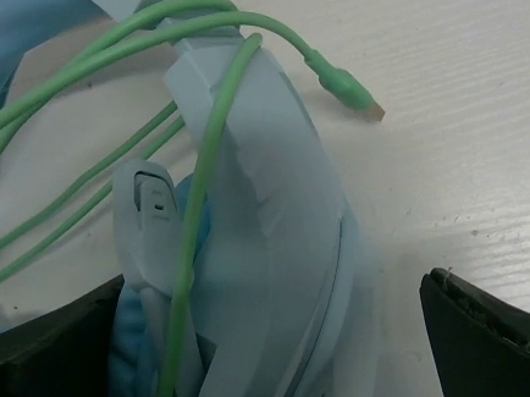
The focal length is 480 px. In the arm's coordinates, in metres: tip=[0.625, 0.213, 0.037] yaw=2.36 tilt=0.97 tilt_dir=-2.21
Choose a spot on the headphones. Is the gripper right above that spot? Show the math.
Headphones: at (244, 348)
Spot straight below the gripper: (284, 280)
Gap right in the picture ≈ 0.001 m
Gap up in the picture ≈ -0.013 m
Picture right, in the arm's axes = (cos(yaw), sin(yaw)) = (cos(2.36), sin(2.36)) = (-0.710, 0.704)
Picture up, in the arm's axes = (-sin(yaw), cos(yaw)) = (-0.704, -0.710)
Move = gap right · picture right + gap up · picture up = 0.001 · (-0.710, 0.704) + (-0.013) · (-0.704, -0.710) = (0.008, 0.010) m
Goal = tip + move = (0.625, 0.213) + (0.008, 0.010) = (0.633, 0.223) m
Length of the move = √(0.008² + 0.010²) = 0.013 m
Lined up (within 0.02 m)? 0.013 < 0.02, so yes
